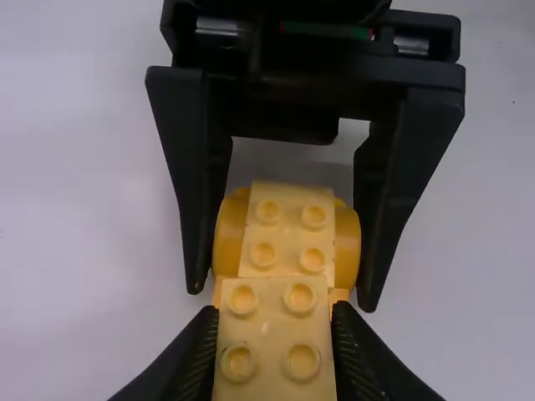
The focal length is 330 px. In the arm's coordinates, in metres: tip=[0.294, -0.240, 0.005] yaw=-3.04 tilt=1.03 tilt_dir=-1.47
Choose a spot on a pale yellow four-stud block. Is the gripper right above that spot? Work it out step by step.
Pale yellow four-stud block: at (272, 334)
Spot straight below the gripper: (276, 322)
Error right in the picture: about 0.000 m
Error up in the picture: about -0.004 m
Picture right, in the arm's axes = (cos(yaw), sin(yaw)) = (cos(-3.04), sin(-3.04)) = (-0.995, -0.101)
Picture up, in the arm's axes = (-sin(yaw), cos(yaw)) = (0.101, -0.995)
Move = error right * picture right + error up * picture up = 0.000 * (-0.995, -0.101) + (-0.004) * (0.101, -0.995) = (0.000, 0.004) m
Target = tip + move = (0.294, -0.240) + (0.000, 0.004) = (0.294, -0.236) m
Length of the move = sqrt(0.000^2 + 0.004^2) = 0.004 m
Lined up (within 0.02 m)? 0.004 < 0.02, so yes
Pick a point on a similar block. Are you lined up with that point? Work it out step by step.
Similar block: at (287, 225)
Spot straight below the gripper: (276, 322)
Error right in the picture: about 0.004 m
Error up in the picture: about 0.033 m
Picture right, in the arm's axes = (cos(yaw), sin(yaw)) = (cos(-3.04), sin(-3.04)) = (-0.995, -0.101)
Picture up, in the arm's axes = (-sin(yaw), cos(yaw)) = (0.101, -0.995)
Move = error right * picture right + error up * picture up = 0.004 * (-0.995, -0.101) + 0.033 * (0.101, -0.995) = (-0.001, -0.033) m
Target = tip + move = (0.294, -0.240) + (-0.001, -0.033) = (0.293, -0.273) m
Length of the move = sqrt((-0.001)^2 + (-0.033)^2) = 0.033 m
Lined up (within 0.02 m)? 0.033 >= 0.02, so no
